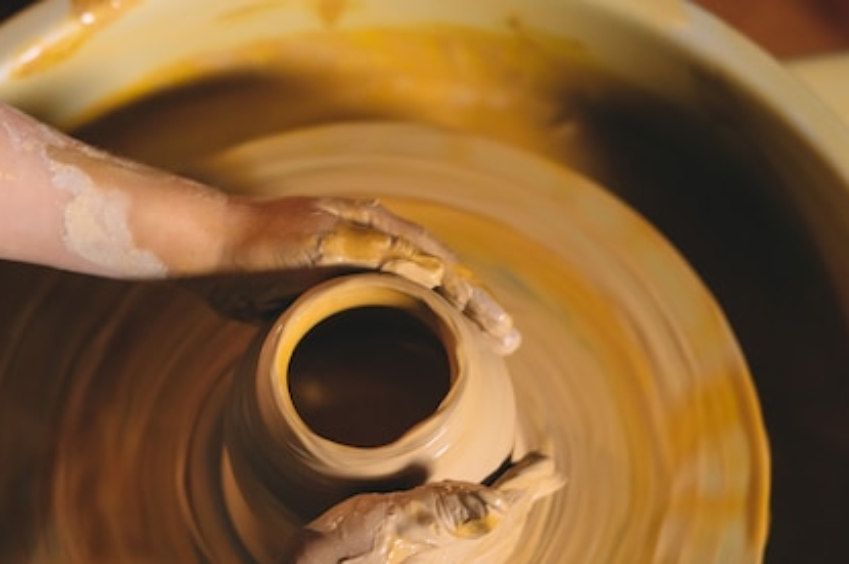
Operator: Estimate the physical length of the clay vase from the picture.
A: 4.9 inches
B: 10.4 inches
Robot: A
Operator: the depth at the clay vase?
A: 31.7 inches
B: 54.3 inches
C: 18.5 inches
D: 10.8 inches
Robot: A
